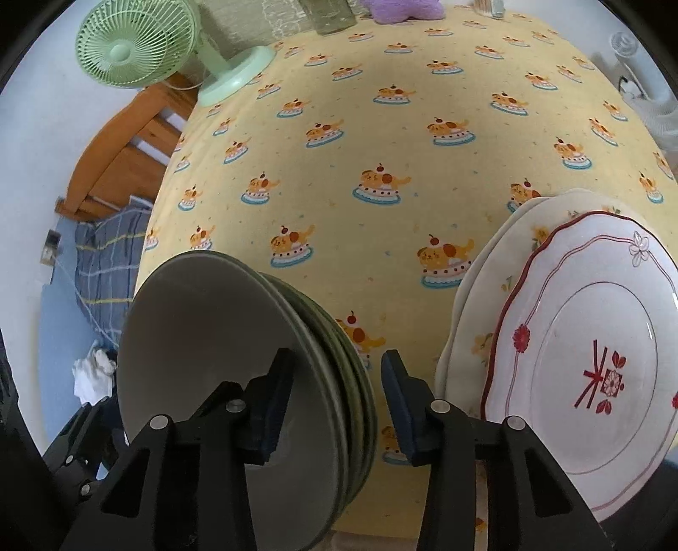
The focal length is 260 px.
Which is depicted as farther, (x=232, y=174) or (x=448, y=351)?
(x=232, y=174)

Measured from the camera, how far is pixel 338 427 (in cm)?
6.9

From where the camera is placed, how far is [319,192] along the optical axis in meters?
0.200

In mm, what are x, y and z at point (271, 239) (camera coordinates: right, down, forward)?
(-53, -42, 206)

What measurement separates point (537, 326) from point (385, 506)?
147mm

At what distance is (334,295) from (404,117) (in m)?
0.169

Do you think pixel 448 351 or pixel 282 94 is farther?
pixel 282 94

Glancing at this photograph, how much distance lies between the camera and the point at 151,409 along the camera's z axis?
0.104 m

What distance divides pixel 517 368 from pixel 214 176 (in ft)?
1.063

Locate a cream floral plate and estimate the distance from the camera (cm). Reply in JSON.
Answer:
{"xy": [475, 269], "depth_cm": 11.4}

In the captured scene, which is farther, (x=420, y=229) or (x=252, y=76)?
(x=252, y=76)

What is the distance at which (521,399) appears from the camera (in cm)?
9.1

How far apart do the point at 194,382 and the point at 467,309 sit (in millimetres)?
147

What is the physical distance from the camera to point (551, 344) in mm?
100

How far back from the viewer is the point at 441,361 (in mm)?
111

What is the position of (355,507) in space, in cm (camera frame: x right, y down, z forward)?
(1.3, 15.1, 13.5)

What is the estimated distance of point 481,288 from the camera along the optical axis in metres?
0.108

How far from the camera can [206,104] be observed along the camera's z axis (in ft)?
1.094
